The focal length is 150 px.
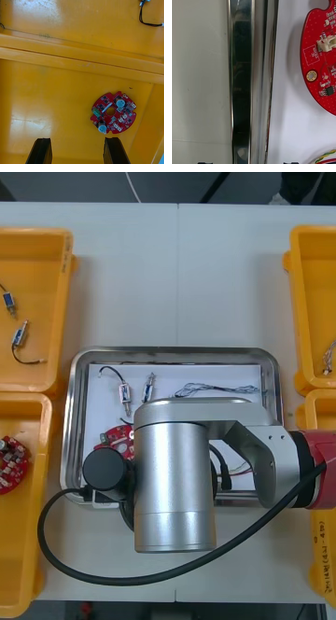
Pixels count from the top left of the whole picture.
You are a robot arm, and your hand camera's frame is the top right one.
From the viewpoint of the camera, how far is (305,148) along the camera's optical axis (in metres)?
0.123

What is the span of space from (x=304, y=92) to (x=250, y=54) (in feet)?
0.182

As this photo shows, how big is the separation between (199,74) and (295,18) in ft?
0.239

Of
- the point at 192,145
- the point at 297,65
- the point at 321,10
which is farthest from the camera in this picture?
the point at 192,145

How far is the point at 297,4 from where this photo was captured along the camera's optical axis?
0.091 meters

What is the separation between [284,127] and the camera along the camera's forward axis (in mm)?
118

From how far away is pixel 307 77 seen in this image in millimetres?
88

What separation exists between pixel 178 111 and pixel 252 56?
3.32 inches

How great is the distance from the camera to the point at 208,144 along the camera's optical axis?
0.423 ft

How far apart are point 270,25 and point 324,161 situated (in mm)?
116

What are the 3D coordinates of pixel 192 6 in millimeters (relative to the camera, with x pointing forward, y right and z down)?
(96, -38, -47)

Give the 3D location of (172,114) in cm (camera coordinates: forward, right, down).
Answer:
(12.1, -6.7, 2.7)

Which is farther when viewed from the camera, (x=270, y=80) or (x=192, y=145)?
(x=192, y=145)

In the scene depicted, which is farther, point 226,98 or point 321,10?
point 226,98

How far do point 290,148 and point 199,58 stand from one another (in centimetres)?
9.9

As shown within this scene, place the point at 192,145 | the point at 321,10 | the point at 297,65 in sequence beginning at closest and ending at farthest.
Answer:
the point at 321,10 < the point at 297,65 < the point at 192,145

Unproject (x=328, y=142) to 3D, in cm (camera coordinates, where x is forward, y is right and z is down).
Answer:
(12.0, 5.9, 4.8)

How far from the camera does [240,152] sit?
0.294ft

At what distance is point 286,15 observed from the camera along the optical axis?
9.3cm

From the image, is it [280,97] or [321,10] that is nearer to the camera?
[321,10]

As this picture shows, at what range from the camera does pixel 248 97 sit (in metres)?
0.079

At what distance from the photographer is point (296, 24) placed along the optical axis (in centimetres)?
9.5

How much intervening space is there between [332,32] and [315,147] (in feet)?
0.291
